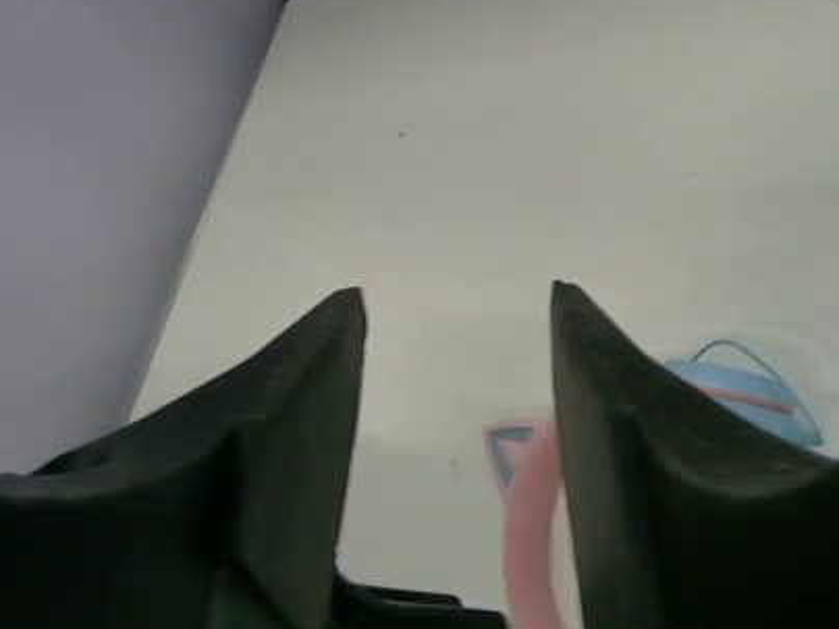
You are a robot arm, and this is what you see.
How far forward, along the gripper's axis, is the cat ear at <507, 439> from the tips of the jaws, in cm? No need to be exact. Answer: 13 cm along the approach axis.
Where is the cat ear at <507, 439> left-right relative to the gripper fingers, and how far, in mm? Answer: It comes to 19 mm to the right.
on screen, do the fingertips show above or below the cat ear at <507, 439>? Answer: The fingertips appear above the cat ear at <507, 439> in the photo.
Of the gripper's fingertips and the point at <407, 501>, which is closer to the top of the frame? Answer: The gripper's fingertips are closer to the top edge than the point at <407, 501>.
